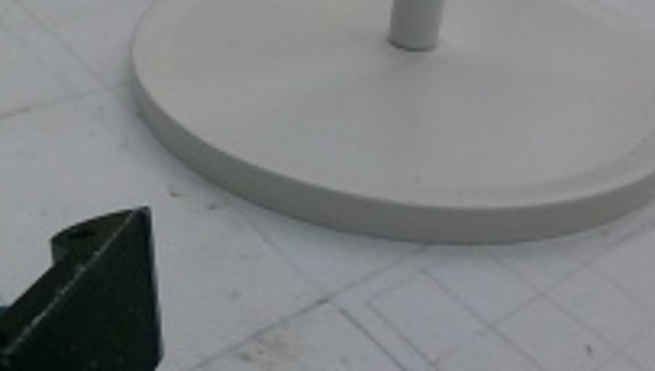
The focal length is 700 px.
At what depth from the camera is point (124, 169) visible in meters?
0.223

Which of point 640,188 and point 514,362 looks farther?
point 640,188

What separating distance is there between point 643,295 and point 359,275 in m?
0.078

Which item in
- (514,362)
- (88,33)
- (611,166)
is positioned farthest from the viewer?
(88,33)

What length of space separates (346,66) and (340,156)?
6.5 centimetres

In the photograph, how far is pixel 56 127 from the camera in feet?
0.793

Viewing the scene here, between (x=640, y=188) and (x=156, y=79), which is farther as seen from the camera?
(x=156, y=79)

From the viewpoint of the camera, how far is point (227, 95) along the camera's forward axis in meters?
0.243

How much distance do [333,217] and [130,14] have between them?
0.585ft

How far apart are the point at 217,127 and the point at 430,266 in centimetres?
8.2

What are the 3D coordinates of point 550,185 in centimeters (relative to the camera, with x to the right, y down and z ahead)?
(6.7, 0.0, 20.9)

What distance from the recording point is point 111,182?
0.217 metres

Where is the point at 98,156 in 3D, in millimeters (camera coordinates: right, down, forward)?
(-73, -9, 228)

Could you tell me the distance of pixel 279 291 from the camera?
0.594 feet

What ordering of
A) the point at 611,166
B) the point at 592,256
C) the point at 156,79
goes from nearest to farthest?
the point at 592,256 → the point at 611,166 → the point at 156,79

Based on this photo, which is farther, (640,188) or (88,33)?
(88,33)

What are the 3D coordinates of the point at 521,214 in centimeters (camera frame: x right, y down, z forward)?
(5.6, 0.9, 20.1)

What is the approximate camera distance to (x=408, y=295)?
0.183m

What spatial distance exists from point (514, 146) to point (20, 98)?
175mm

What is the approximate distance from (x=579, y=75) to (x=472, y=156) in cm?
8.4

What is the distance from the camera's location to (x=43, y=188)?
21.2 cm

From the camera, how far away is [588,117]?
0.247 metres

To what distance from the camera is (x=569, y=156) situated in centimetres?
22.4
